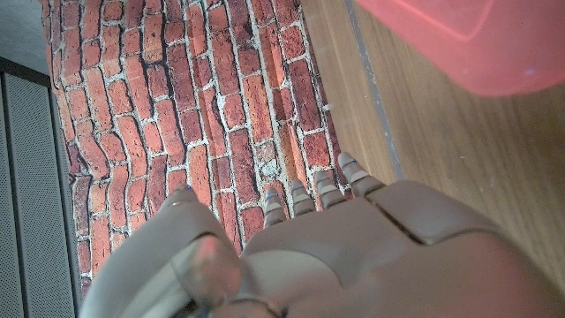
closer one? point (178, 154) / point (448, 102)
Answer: Point (448, 102)
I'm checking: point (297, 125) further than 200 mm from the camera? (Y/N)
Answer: Y
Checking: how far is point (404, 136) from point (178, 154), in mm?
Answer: Roughly 576 mm
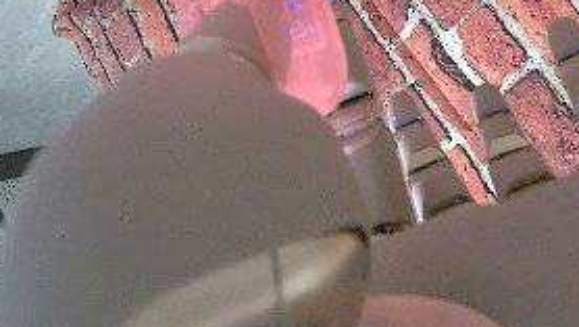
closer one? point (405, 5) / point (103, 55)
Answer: Point (405, 5)
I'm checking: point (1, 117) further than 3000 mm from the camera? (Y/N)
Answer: N
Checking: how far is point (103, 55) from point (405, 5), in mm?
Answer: Roughly 624 mm
